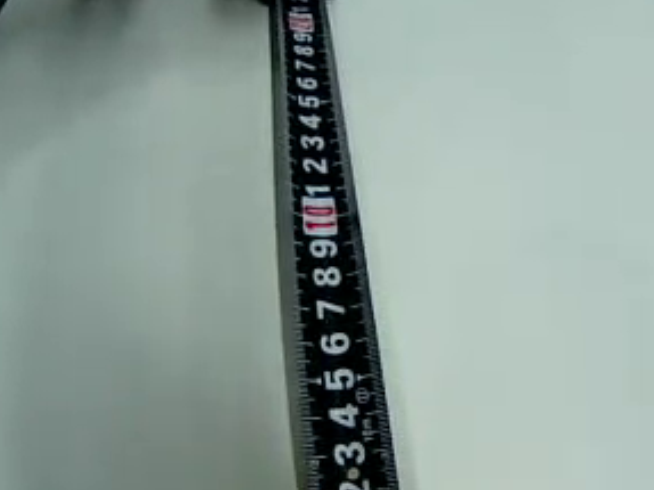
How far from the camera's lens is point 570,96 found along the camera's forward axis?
180 millimetres

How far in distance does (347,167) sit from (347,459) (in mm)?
91

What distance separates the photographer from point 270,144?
0.17m

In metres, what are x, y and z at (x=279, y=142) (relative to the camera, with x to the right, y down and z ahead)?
(-0.017, -0.036, 0.166)

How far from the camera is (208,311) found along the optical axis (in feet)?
0.48

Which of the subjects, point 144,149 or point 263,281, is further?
point 144,149

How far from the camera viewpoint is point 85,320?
0.15 metres

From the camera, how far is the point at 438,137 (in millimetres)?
171

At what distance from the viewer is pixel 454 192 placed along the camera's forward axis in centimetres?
16.1

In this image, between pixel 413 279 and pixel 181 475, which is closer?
pixel 181 475

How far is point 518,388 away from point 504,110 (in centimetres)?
10.7

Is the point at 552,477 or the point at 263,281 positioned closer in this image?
the point at 552,477

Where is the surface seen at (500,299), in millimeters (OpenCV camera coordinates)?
(54, 16, 143)

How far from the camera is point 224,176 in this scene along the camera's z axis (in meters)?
0.17

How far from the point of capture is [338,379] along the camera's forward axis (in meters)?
0.12

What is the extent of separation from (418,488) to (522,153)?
0.12m

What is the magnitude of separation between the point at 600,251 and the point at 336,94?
4.30 inches

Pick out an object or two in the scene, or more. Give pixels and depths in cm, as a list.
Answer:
- blade (327, 322): 13.0 cm
